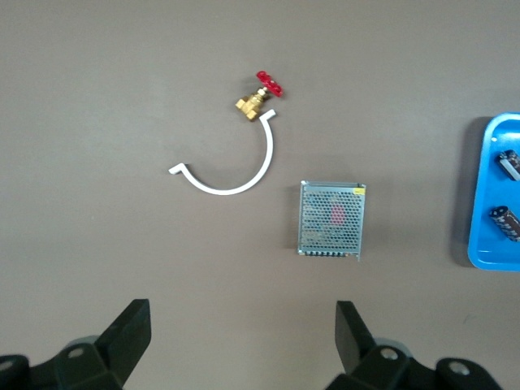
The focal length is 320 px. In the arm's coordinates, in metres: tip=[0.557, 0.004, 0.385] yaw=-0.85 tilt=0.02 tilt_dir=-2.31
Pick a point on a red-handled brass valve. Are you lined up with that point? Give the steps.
Red-handled brass valve: at (249, 105)
Where the gripper would land: (256, 210)
Gap right in the picture: about -0.007 m
Gap up in the picture: about 0.175 m
Picture right, in the arm's axes = (cos(yaw), sin(yaw)) = (cos(-0.85), sin(-0.85)) = (0.660, -0.751)
Picture up, in the arm's axes = (-sin(yaw), cos(yaw)) = (0.751, 0.660)
Move = gap right * picture right + gap up * picture up = -0.007 * (0.660, -0.751) + 0.175 * (0.751, 0.660) = (0.127, 0.121) m
New position = tip + move = (0.557, 0.004) + (0.127, 0.121) = (0.684, 0.125) m
Distance to move = sqrt(0.127^2 + 0.121^2) = 0.175 m
Lined up (within 0.02 m)? 0.175 >= 0.02, so no
